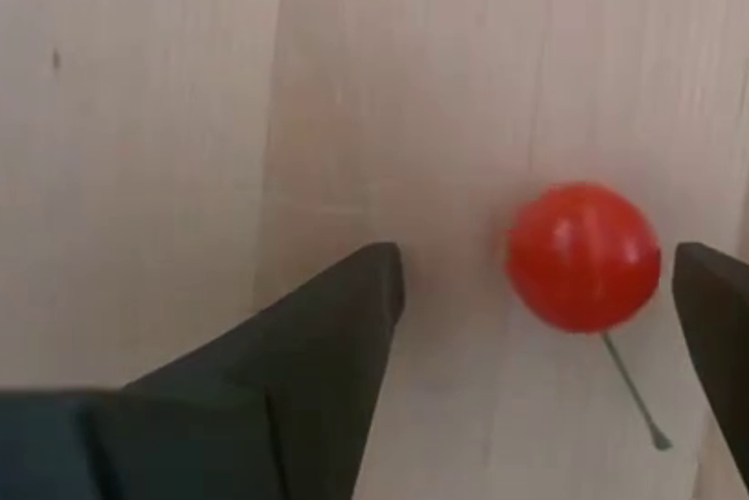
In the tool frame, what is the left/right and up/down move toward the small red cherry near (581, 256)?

Right by 1 centimetre, up by 1 centimetre

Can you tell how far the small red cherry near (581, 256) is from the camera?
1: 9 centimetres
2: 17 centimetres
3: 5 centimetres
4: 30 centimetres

1: 9 centimetres

